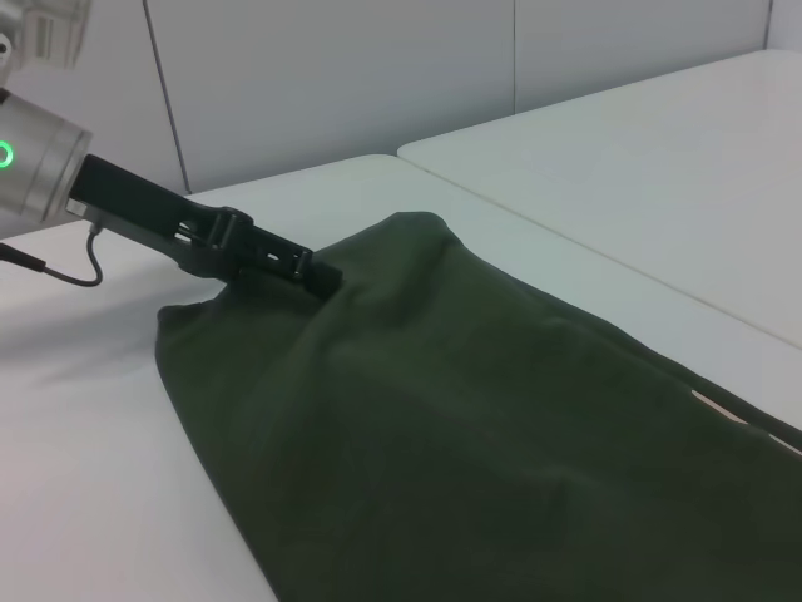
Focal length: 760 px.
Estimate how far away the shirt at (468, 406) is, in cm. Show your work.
Real size: about 29.4 cm
Opposite edges: (174, 406), (748, 406)
Size in pixels = 748 - 174 = 574 px
Distance from the camera = focal length * real size / size in pixels = 760 * 29.4 / 574 = 38.9 cm
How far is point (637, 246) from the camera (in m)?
0.544
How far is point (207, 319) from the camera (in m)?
0.490
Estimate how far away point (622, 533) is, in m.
0.305
